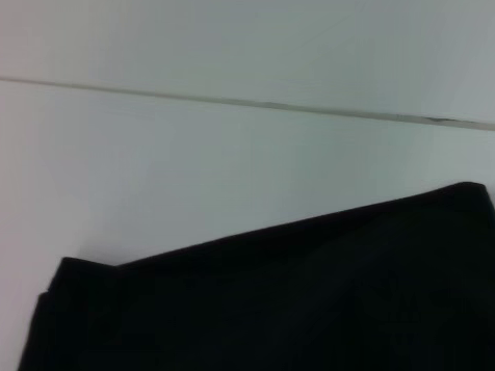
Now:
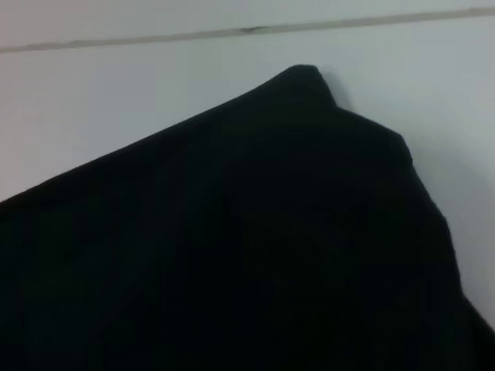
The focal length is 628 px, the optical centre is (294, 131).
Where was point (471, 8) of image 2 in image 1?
out of view
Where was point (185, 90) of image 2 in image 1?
[371, 171]
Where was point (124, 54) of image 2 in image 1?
[314, 124]
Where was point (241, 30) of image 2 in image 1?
[428, 120]
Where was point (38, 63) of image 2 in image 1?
[235, 119]
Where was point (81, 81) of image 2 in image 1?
[273, 143]
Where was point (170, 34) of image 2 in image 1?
[357, 111]
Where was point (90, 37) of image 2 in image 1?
[283, 101]
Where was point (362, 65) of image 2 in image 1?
out of view
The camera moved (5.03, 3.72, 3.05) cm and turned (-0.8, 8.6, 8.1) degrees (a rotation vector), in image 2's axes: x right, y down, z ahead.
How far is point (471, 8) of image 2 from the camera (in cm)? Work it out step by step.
In image 1: out of view, so can't triangulate
Estimated depth ~ 31.0 cm
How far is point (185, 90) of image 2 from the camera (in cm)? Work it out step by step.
In image 1: (371, 171)
Lens distortion: small
With the camera's turn undone = (371, 171) rotated by (0.8, -8.6, -8.1) degrees = (281, 157)
Parallax in x = 281 - 185 = 96 px
Pixels from centre = 281 - 294 = -13 px
Depth = (focal length * move right - pixels from centre * move ahead) / parallax = (628 * 5.03 - (-13) * 3.05) / 96 = (3158.84 - (-39.65)) / 96 = 3198.49 / 96 = 33.3 cm
